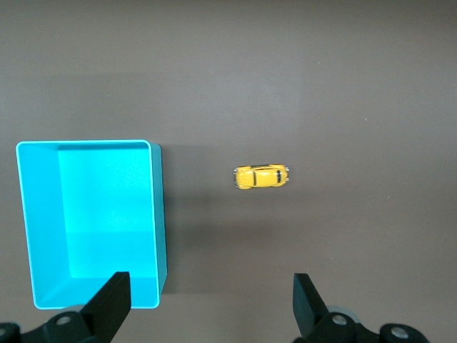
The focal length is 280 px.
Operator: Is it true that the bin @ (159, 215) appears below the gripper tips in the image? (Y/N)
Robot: N.
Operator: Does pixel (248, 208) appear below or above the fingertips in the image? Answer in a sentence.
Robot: In the image, pixel (248, 208) is above the fingertips.
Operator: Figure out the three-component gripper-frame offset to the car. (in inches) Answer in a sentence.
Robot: Along the gripper's own axes, the car is offset from the fingertips by 2.9 inches to the right, 0.9 inches up and 15.6 inches forward.
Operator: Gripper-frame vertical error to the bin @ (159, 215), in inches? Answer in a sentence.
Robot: The TCP, moving up or down in the gripper frame to center on the bin @ (159, 215), needs to go 2.1 inches down.
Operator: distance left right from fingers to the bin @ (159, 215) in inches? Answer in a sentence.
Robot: The sideways correction needed to align the end effector with the bin is 5.3 inches to the left.
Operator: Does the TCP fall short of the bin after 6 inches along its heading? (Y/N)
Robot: Y.
